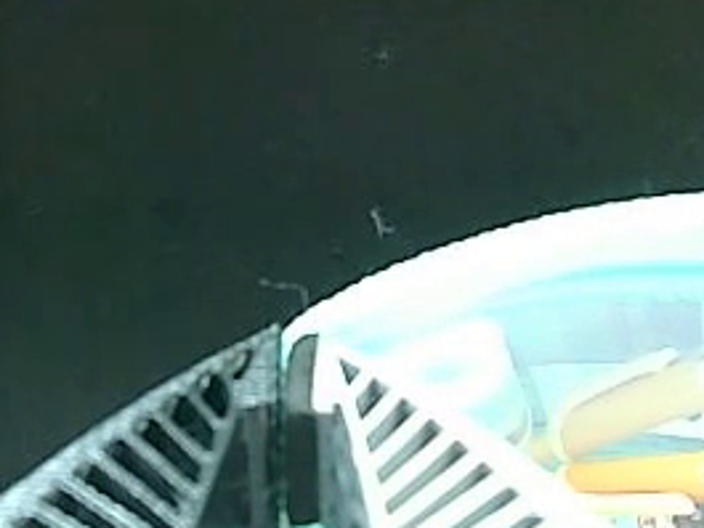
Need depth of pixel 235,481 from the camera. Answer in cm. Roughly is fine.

13 centimetres

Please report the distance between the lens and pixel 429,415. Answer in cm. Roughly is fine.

13 centimetres

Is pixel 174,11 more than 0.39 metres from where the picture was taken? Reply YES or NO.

NO

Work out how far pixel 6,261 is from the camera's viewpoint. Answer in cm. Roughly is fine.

28 centimetres

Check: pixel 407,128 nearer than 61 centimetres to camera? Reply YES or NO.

YES

